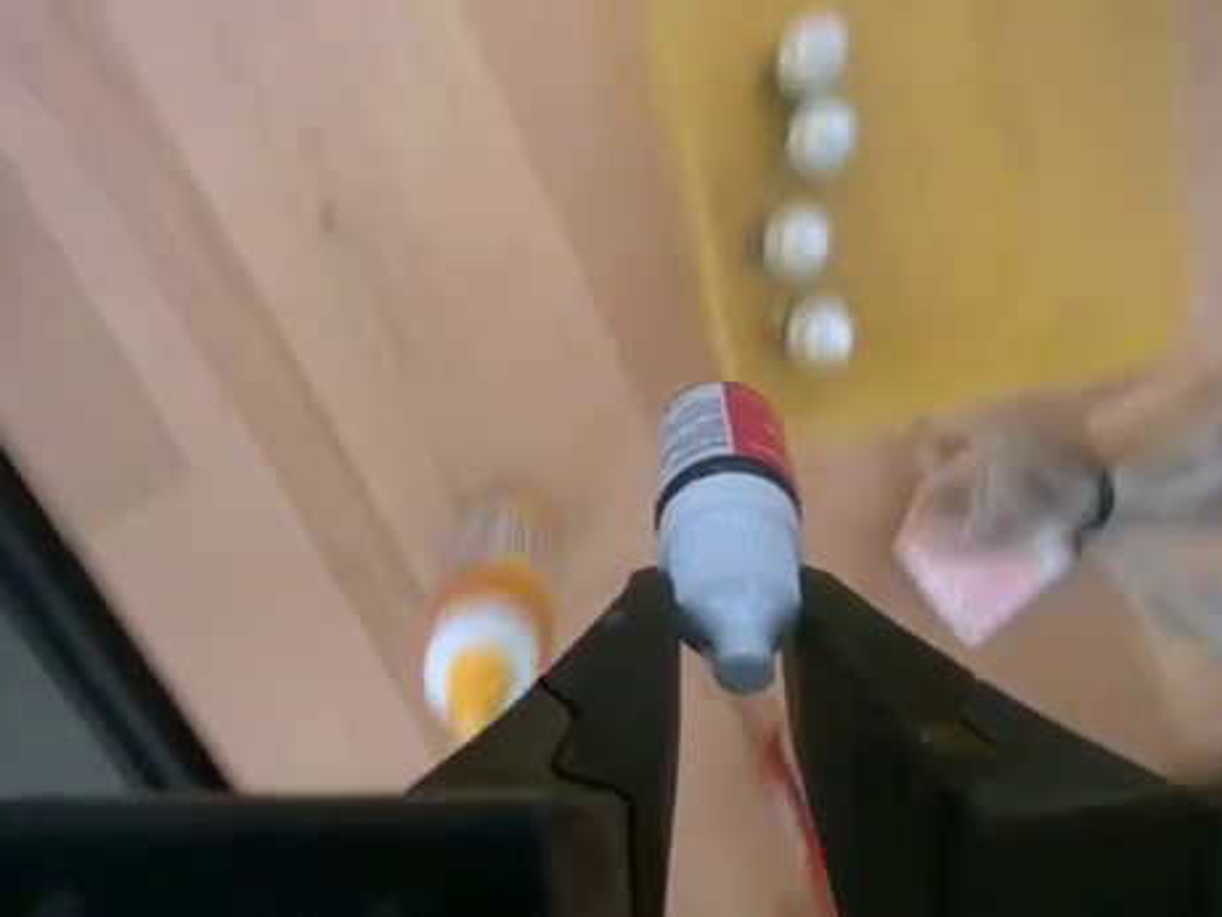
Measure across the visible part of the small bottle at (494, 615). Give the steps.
Physical size ≈ 2.9 cm
Endpoints: (434, 605), (552, 626)
Size in pixels = √((552 − 434)² + (626 − 605)²) = 120 px
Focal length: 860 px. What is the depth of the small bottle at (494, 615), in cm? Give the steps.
Distance = focal length × physical size ÷ size in pixels = 860 × 2.9 ÷ 120 = 20.8 cm
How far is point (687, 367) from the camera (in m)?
0.280
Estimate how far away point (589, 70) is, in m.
0.254
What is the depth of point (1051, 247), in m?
0.282
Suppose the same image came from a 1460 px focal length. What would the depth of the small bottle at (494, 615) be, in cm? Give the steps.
Distance = focal length × physical size ÷ size in pixels = 1460 × 2.9 ÷ 120 = 35.3 cm
